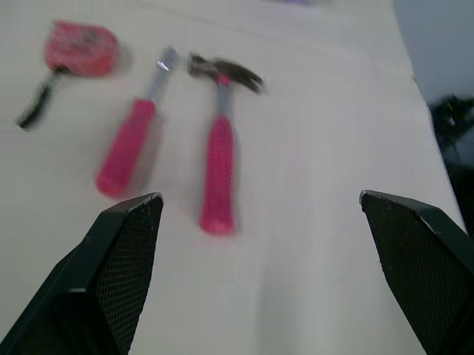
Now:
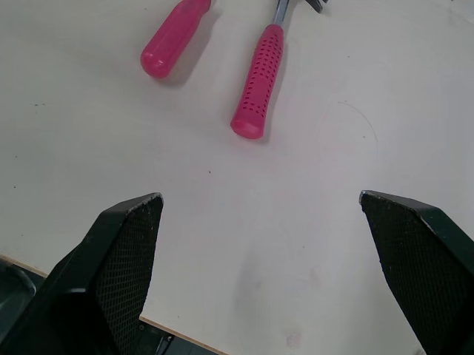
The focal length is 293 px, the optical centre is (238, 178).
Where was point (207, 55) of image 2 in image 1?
[161, 160]
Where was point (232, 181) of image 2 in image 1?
[215, 287]
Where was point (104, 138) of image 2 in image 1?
hidden
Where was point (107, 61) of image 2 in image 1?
[59, 192]
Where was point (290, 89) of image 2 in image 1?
[250, 173]
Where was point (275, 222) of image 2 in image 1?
[269, 321]
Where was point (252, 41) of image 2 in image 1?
[203, 135]
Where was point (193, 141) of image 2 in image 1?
[165, 255]
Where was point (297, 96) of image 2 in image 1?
[258, 179]
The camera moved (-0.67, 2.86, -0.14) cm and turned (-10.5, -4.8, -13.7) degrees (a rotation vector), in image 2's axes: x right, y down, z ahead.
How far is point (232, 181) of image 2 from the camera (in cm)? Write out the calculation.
Match in image 1: (215, 287)
Lens distortion: small
Without the rotation = (215, 287) rotated by (10.5, 4.8, 13.7) degrees = (222, 224)
Parallax in y = 224 - 181 = 43 px
Pixels from centre = 224 - 178 = 46 px
Depth = (focal length * move down - pixels from centre * move ahead) / parallax = (293 * 2.86 - 46 * (-0.14)) / 43 = (837.98 - (-6.44)) / 43 = 844.42 / 43 = 19.6 cm
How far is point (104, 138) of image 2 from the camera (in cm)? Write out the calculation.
Match in image 1: hidden, so can't triangulate
Depth ≈ 18.2 cm
